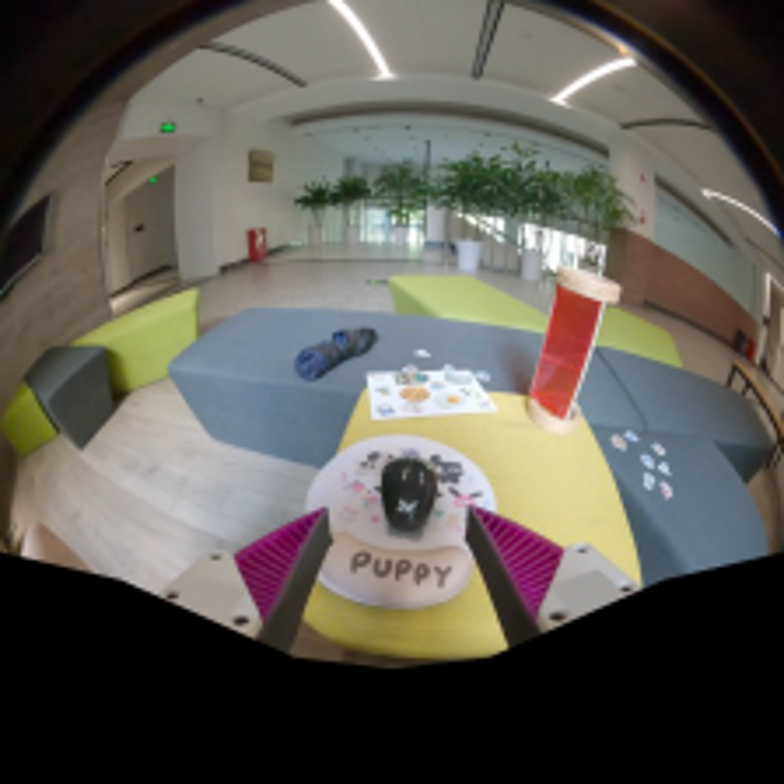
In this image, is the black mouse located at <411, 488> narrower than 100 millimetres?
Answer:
yes
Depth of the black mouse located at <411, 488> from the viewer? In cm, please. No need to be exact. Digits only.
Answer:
31
